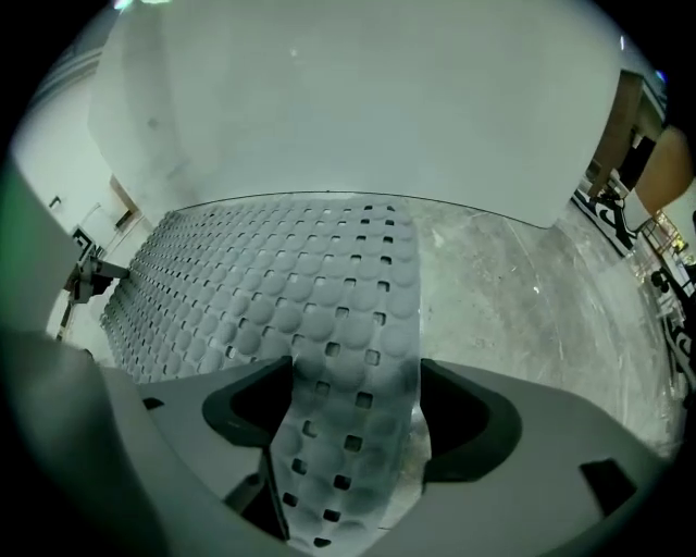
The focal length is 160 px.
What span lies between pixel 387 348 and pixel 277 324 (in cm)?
8.1

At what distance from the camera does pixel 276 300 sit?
0.12 m

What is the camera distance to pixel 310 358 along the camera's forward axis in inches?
4.11

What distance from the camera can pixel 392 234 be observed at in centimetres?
17.2

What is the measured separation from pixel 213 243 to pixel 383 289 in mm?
248

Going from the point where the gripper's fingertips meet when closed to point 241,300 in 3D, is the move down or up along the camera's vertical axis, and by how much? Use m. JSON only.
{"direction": "up", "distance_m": 0.034}

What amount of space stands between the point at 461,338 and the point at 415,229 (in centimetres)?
12.4

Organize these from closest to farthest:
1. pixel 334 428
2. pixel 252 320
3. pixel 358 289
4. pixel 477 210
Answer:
pixel 334 428
pixel 252 320
pixel 358 289
pixel 477 210

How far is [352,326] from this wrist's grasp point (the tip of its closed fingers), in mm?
25

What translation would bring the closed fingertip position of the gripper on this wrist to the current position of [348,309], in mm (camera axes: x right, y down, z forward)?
(4, -27, 21)

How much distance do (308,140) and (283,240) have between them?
14.7cm

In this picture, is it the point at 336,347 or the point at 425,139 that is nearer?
the point at 336,347

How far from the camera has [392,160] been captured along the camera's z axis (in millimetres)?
184

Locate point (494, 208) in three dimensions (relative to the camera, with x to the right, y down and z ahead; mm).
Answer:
(205, -99, 183)

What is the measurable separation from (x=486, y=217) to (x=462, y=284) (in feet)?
0.45

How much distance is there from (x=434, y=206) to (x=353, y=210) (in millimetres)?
111

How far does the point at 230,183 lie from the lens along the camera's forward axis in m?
0.26

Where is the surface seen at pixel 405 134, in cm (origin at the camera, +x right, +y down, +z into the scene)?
(6.3, -17.2, 15.5)

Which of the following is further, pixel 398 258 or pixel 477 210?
pixel 477 210

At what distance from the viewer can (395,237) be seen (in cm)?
16.9

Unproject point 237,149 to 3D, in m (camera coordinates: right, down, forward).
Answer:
(-0.195, -0.216, 0.202)

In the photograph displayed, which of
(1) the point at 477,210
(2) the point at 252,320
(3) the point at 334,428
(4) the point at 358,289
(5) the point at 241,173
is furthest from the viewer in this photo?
(5) the point at 241,173

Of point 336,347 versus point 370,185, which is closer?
point 336,347

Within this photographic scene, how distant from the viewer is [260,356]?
100mm

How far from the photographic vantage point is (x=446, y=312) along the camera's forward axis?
12.2 cm

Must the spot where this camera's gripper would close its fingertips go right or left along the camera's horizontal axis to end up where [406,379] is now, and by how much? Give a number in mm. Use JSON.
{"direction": "right", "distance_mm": 49}

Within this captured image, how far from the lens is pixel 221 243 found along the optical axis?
195 mm
